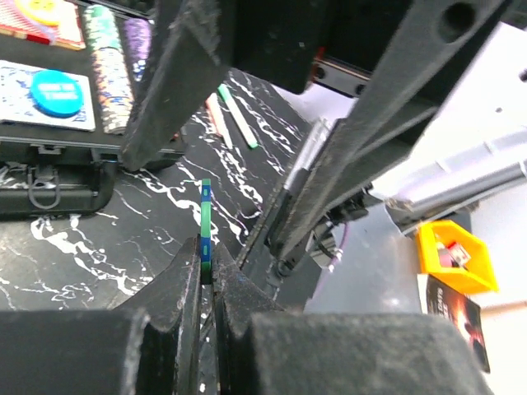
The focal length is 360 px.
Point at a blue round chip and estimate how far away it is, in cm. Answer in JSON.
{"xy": [53, 92], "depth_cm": 33.8}
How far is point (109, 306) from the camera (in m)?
0.364
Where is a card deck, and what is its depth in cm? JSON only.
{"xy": [17, 86], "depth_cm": 33.6}
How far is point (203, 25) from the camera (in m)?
0.131
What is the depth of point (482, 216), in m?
1.045
